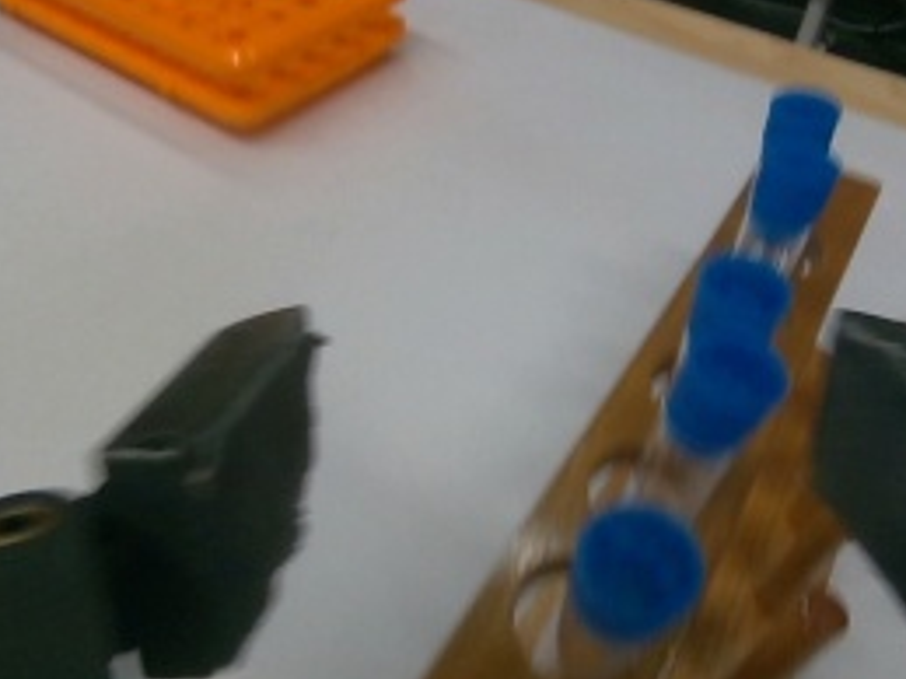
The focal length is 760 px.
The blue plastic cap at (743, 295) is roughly 1.6 centimeters across.
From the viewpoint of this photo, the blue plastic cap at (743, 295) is 13.2 centimeters away.
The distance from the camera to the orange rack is 36.7 centimeters.
